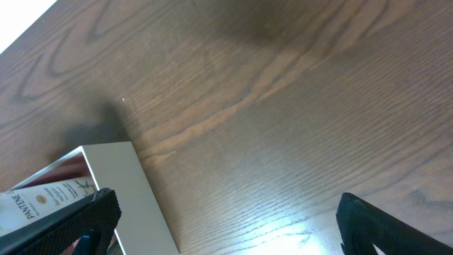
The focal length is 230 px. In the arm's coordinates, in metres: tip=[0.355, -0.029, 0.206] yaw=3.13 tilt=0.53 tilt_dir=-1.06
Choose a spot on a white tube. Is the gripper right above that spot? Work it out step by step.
White tube: at (30, 202)
Where the gripper would land: (271, 157)
Offset right in the picture ≈ -0.232 m
Offset up in the picture ≈ -0.042 m
Picture right, in the arm's axes = (cos(yaw), sin(yaw)) = (cos(3.13), sin(3.13)) = (-1.000, 0.012)
Picture up, in the arm's axes = (-sin(yaw), cos(yaw)) = (-0.012, -1.000)
Move = offset right × picture right + offset up × picture up = -0.232 × (-1.000, 0.012) + (-0.042) × (-0.012, -1.000) = (0.233, 0.039) m
New position = tip + move = (0.355, -0.029) + (0.233, 0.039) = (0.588, 0.010) m
Distance to move = √(0.233² + 0.039²) = 0.236 m
Lined up (within 0.02 m)? 0.236 ≥ 0.02, so no
